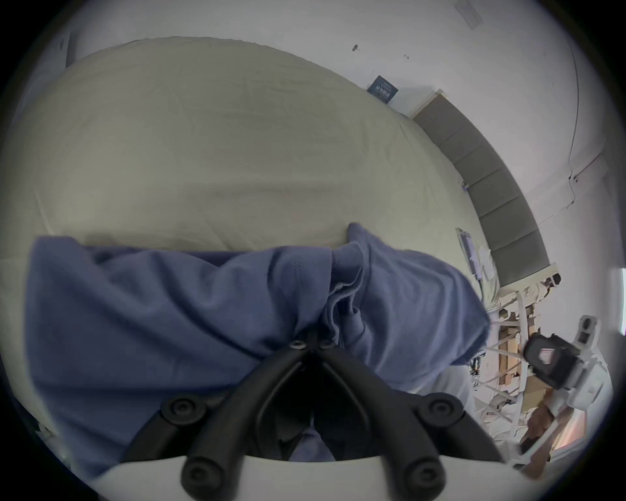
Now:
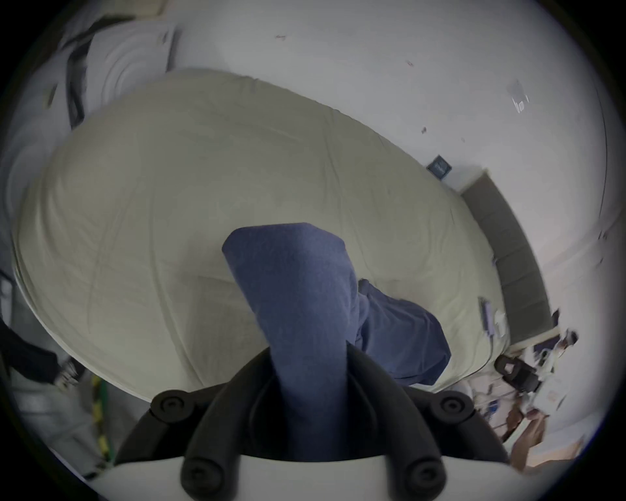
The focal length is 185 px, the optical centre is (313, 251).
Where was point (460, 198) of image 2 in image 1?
[413, 122]
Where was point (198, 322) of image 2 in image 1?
out of view
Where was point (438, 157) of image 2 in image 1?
[379, 78]
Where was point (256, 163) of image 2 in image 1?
out of view
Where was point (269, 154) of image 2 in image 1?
out of view
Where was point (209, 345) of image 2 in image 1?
out of view
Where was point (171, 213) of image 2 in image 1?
out of view
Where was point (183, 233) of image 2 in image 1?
out of view
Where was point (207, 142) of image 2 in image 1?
out of view
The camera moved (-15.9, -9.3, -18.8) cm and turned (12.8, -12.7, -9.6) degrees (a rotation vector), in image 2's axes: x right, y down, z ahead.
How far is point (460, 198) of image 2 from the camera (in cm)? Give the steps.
Same point in image 1: (413, 122)
Lens distortion: too large to triangulate
Estimated depth ~ 99.3 cm
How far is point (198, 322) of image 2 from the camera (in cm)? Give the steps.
Same point in image 1: out of view, so can't triangulate
Estimated depth ~ 20.6 cm
